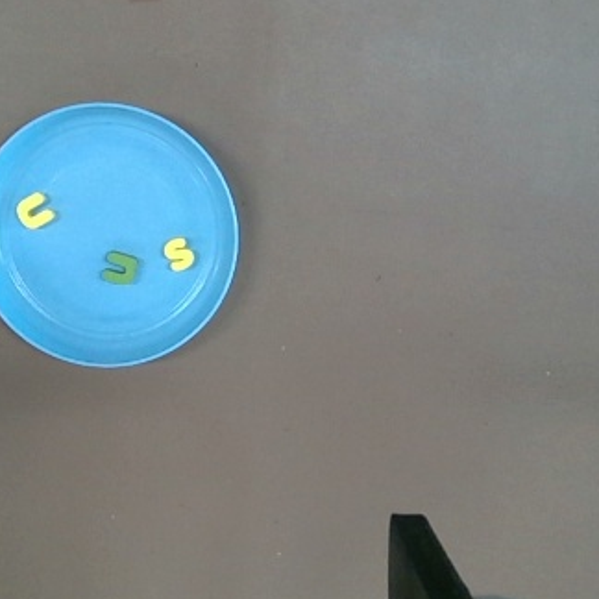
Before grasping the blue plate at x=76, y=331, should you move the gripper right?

No

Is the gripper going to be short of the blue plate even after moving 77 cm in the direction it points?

No

